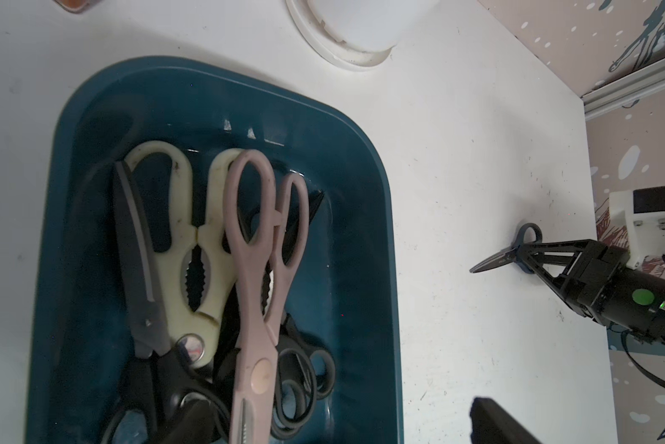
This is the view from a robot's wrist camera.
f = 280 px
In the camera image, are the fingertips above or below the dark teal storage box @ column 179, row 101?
below
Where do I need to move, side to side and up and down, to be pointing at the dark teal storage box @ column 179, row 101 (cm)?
left 9 / up 9
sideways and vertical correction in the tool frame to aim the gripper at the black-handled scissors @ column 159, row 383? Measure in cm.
left 9 / down 4
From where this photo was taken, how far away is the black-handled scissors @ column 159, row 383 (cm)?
15
